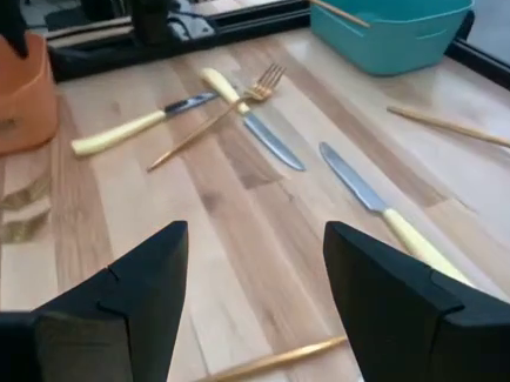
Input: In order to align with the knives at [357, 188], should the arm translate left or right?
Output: right
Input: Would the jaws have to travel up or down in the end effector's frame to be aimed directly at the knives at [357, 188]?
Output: down
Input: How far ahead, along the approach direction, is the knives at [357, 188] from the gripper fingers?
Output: 23.6 cm
